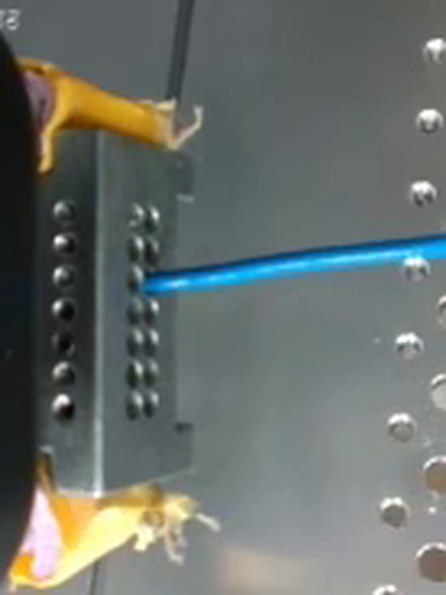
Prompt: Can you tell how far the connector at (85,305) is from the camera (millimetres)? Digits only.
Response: 109

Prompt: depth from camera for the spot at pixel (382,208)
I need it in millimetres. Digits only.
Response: 258

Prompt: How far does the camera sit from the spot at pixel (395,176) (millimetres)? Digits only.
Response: 260

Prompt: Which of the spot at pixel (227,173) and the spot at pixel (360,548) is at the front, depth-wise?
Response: spot at pixel (360,548)

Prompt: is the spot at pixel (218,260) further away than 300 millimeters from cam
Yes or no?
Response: No.

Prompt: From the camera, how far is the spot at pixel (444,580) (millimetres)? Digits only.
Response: 229

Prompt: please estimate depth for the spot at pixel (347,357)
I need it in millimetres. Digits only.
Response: 246

